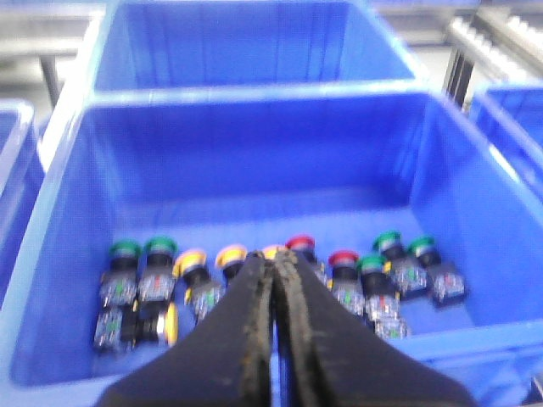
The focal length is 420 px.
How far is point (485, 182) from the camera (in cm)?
42.4
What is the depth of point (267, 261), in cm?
10.5
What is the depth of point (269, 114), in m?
0.493
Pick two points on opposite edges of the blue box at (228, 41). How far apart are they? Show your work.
Real size ≈ 41.8 cm
Edges: (96, 46), (394, 37)
Apparent size = √((394 − 96)² + (46 − 37)²) = 298 px
